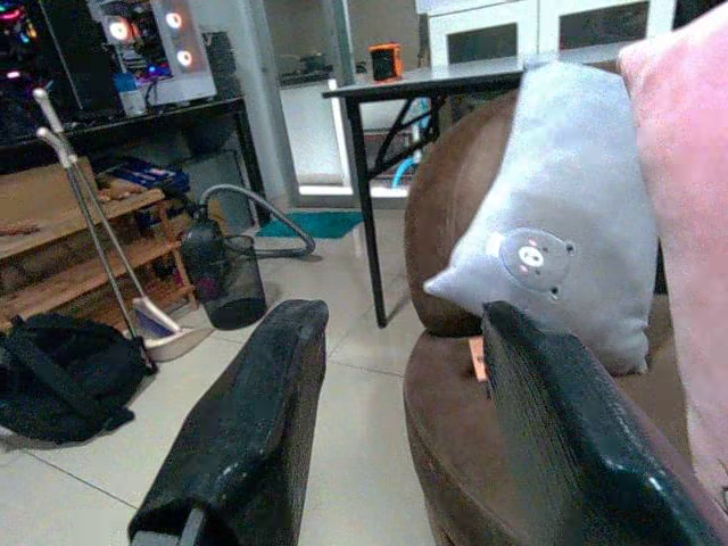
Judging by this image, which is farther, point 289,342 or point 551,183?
point 551,183

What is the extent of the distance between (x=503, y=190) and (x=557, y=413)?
21.08 inches

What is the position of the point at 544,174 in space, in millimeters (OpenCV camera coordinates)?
(210, -121, 555)

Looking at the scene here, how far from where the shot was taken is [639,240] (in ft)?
1.773

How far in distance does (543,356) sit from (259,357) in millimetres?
45

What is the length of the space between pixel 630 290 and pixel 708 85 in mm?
266

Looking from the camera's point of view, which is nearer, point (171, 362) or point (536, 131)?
point (536, 131)

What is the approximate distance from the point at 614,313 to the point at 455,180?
0.276 meters

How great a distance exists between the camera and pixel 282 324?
0.083 meters

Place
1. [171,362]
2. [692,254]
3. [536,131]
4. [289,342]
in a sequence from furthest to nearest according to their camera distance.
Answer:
[171,362], [536,131], [692,254], [289,342]

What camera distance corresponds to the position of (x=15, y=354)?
41.11 inches

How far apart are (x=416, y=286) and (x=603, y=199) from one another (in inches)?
10.53

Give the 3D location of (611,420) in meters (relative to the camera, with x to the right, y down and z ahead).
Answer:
(0.032, 0.019, 0.060)

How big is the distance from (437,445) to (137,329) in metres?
1.236

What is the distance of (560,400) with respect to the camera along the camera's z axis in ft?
0.213

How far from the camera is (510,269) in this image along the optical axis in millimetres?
513

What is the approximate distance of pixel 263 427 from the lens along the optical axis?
0.199 feet

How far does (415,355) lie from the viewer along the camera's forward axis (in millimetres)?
690

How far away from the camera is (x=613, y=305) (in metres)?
0.515

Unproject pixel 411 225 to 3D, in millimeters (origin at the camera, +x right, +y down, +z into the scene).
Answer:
(61, -72, 674)

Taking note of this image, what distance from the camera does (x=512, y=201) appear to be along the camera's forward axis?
549mm

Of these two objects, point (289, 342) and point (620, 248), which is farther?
point (620, 248)

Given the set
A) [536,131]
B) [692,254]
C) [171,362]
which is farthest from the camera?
[171,362]
